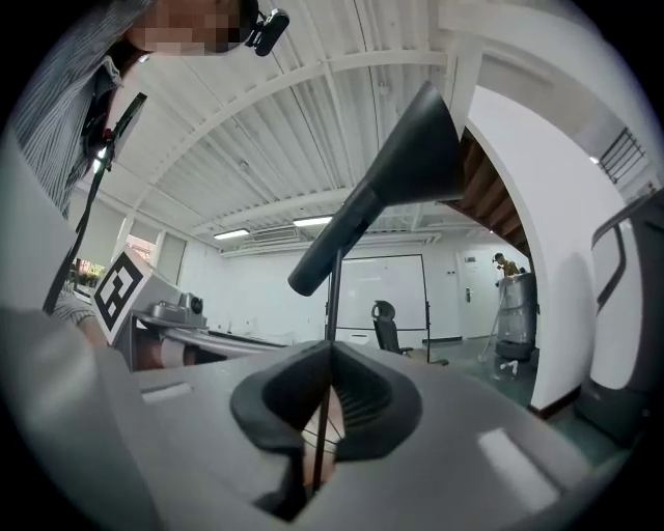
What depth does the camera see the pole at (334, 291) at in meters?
The estimated depth of the pole at (334, 291) from the camera is 0.18 metres.
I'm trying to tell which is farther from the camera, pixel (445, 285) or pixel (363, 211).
When pixel (445, 285) and pixel (363, 211) are compared by camera distance, the farther is pixel (445, 285).
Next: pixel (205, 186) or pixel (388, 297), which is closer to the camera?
Measured from the camera, the closer of pixel (205, 186) and pixel (388, 297) is pixel (388, 297).
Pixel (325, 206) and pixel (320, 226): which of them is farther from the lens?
Checking pixel (325, 206) against pixel (320, 226), the farther from the camera turns out to be pixel (320, 226).
